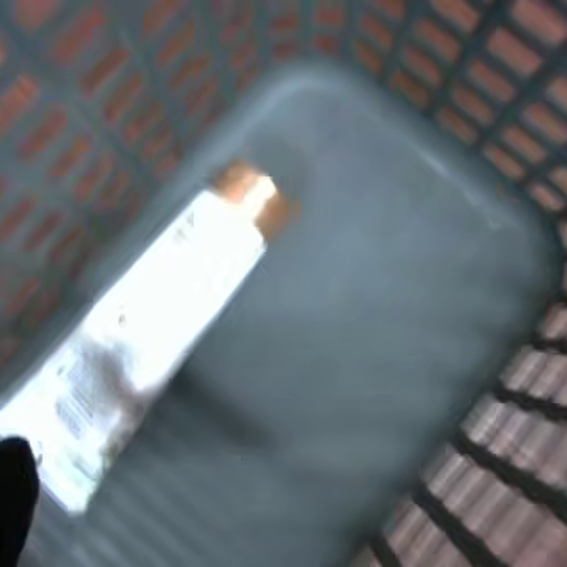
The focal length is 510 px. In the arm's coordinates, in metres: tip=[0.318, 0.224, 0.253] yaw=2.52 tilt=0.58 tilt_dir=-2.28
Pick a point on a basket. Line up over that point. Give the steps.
Basket: at (2, 120)
Spot straight below the gripper: (274, 385)
Gap right in the picture: about -0.105 m
Gap up in the picture: about 0.104 m
Picture right, in the arm's axes = (cos(yaw), sin(yaw)) = (cos(2.52), sin(2.52)) = (-0.813, 0.582)
Picture up, in the arm's axes = (-sin(yaw), cos(yaw)) = (-0.582, -0.813)
Move = gap right * picture right + gap up * picture up = -0.105 * (-0.813, 0.582) + 0.104 * (-0.582, -0.813) = (0.025, -0.146) m
New position = tip + move = (0.318, 0.224) + (0.025, -0.146) = (0.343, 0.078) m
Length of the move = sqrt(0.025^2 + (-0.146)^2) = 0.148 m
Lined up already (within 0.02 m)? 0.148 >= 0.02, so no
